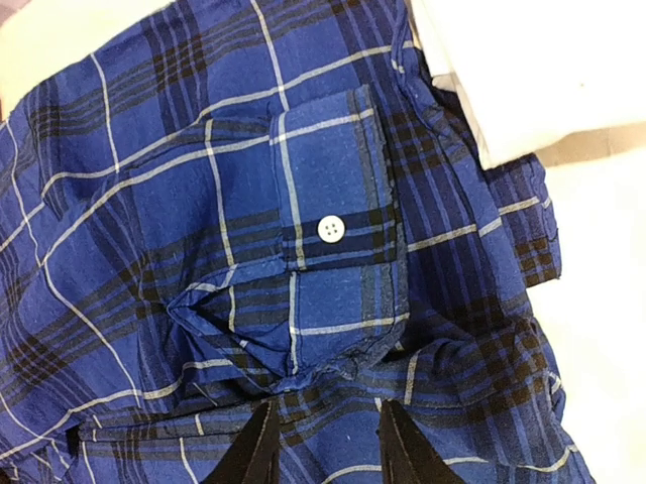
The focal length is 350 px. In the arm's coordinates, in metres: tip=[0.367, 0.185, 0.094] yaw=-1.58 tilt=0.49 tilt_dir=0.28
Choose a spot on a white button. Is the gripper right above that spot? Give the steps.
White button: pixel (330, 226)
Where the gripper would land: (348, 357)
Offset right in the picture: about -0.008 m
Offset up in the picture: about 0.063 m
Picture right, in the arm's axes = (cos(yaw), sin(yaw)) = (cos(-1.58), sin(-1.58)) = (-0.009, -1.000)
Picture up, in the arm's axes = (-sin(yaw), cos(yaw)) = (1.000, -0.009)
Move = offset right * picture right + offset up * picture up = -0.008 * (-0.009, -1.000) + 0.063 * (1.000, -0.009) = (0.063, 0.007) m
New position = tip + move = (0.367, 0.185) + (0.063, 0.007) = (0.430, 0.192) m
Distance to move = sqrt(0.063^2 + 0.007^2) = 0.063 m
Lined up (within 0.02 m)? 0.063 >= 0.02, so no
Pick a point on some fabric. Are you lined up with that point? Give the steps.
Fabric: pixel (174, 168)
Where the gripper would land: (348, 357)
Offset right in the picture: about -0.081 m
Offset up in the picture: about 0.092 m
Picture right, in the arm's axes = (cos(yaw), sin(yaw)) = (cos(-1.58), sin(-1.58)) = (-0.009, -1.000)
Picture up, in the arm's axes = (-sin(yaw), cos(yaw)) = (1.000, -0.009)
Move = offset right * picture right + offset up * picture up = -0.081 * (-0.009, -1.000) + 0.092 * (1.000, -0.009) = (0.093, 0.080) m
New position = tip + move = (0.367, 0.185) + (0.093, 0.080) = (0.460, 0.265) m
Distance to move = sqrt(0.093^2 + 0.080^2) = 0.123 m
Lined up (within 0.02 m)? 0.123 >= 0.02, so no
